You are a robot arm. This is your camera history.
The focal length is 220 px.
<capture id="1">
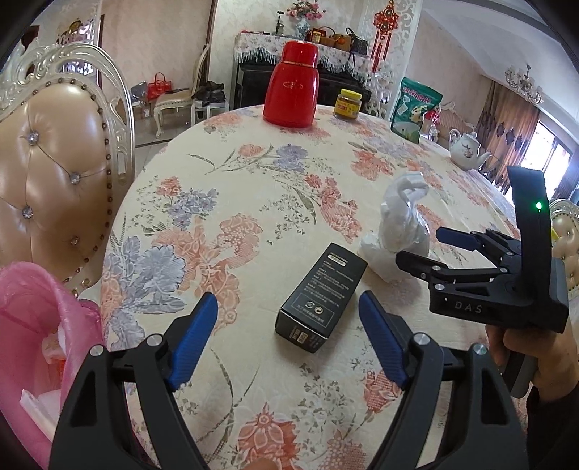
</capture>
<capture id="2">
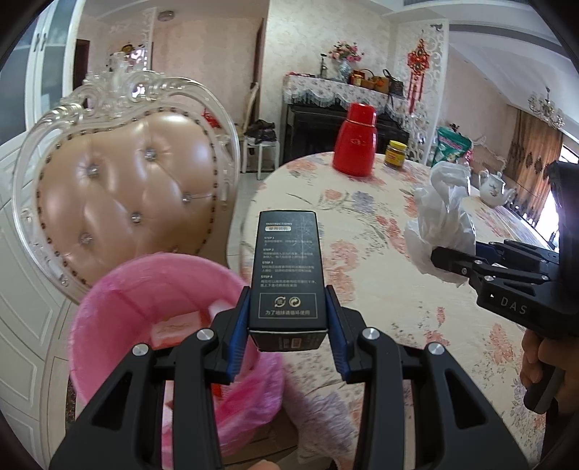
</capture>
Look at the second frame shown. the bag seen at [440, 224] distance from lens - 0.143 m.
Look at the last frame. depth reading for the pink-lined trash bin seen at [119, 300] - 0.231 m.
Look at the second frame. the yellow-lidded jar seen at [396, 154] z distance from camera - 0.787 m.
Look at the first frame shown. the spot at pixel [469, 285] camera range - 0.112 m.
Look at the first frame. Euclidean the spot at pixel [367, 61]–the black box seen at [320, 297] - 2.948 m.
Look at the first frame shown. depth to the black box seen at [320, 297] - 0.155 m.
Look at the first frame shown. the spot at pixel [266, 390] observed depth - 0.135 m.
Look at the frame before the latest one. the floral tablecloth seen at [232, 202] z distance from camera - 0.273 m.
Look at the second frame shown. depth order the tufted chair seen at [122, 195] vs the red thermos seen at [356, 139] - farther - The red thermos.
